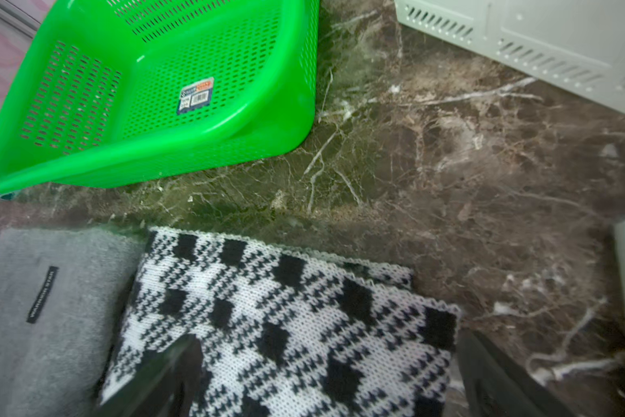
Q: How far should you strafe to line up with the basket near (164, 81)?
[A] 21.9cm to the right
[B] 21.9cm to the left
A: B
Q: I want to point straight at the basket. In my camera view, up or down?
[A] up
[B] down
A: A
Q: how far forward must the claw go to be level with the basket
[A] 103.8cm
[B] 32.2cm
[C] 70.3cm
[D] 47.6cm
A: B
